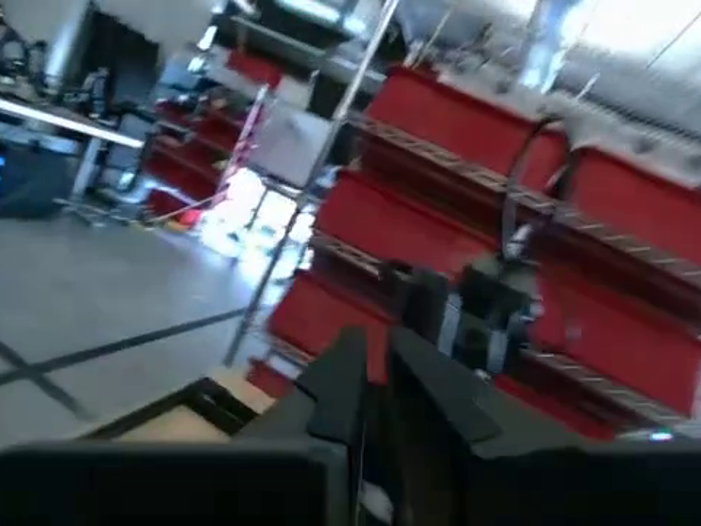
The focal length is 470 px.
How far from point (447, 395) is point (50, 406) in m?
1.901

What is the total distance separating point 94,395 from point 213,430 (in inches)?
49.10

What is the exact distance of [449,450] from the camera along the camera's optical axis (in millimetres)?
64

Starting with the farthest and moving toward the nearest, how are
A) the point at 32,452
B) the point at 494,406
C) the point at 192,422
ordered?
the point at 192,422 → the point at 494,406 → the point at 32,452

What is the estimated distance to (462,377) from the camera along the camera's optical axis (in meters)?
0.078

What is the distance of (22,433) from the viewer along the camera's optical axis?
1.421 m

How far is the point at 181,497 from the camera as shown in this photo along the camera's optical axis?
0.115 feet

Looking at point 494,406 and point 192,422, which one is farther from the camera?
point 192,422

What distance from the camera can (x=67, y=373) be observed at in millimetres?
1787

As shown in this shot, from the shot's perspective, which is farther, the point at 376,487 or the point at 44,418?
the point at 44,418

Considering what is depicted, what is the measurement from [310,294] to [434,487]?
1255 mm

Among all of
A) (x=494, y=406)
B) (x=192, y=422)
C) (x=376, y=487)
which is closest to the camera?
(x=494, y=406)

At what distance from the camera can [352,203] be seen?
120.0cm

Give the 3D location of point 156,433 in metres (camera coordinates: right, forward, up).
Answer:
(-0.291, 0.694, -0.255)

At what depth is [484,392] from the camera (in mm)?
72

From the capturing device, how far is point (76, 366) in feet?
6.101

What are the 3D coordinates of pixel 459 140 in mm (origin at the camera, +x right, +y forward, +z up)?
(250, 1102, 281)

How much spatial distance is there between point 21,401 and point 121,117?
214.8 centimetres

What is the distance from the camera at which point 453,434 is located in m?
0.062

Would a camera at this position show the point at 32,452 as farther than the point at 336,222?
No

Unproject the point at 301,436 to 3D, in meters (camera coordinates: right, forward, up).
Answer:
(-0.006, 0.058, -0.022)

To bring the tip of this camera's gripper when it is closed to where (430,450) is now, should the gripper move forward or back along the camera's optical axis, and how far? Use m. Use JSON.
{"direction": "back", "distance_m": 0.038}

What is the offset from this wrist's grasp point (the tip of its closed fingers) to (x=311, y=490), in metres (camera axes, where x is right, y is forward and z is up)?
(-0.009, -0.075, 0.003)

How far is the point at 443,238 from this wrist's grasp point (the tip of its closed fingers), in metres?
1.087

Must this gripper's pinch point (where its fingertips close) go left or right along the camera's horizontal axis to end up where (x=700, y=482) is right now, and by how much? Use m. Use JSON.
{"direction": "right", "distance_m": 0.020}

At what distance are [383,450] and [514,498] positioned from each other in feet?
1.052
